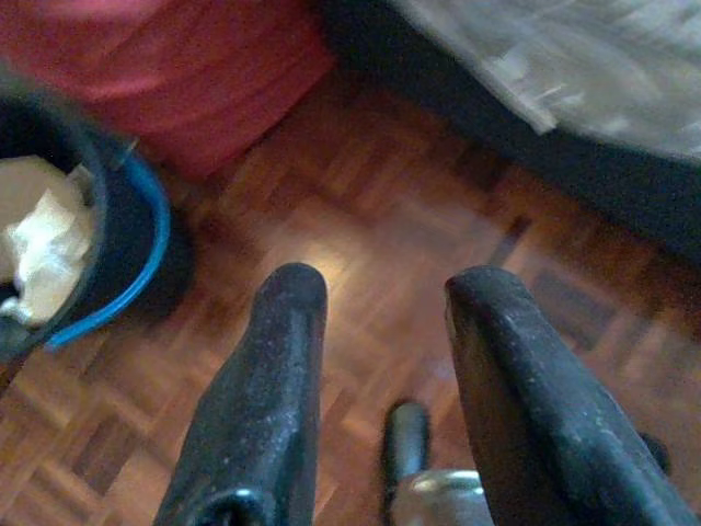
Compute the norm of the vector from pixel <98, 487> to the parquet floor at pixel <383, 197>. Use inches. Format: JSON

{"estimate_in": 26.0}

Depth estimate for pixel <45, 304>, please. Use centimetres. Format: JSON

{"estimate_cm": 53.8}

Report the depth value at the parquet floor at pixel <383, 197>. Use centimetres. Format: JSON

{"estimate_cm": 72.3}

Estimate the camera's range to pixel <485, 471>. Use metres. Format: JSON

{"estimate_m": 0.078}

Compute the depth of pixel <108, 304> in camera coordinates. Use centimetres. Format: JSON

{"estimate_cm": 56.4}

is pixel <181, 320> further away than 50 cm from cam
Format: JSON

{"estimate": true}

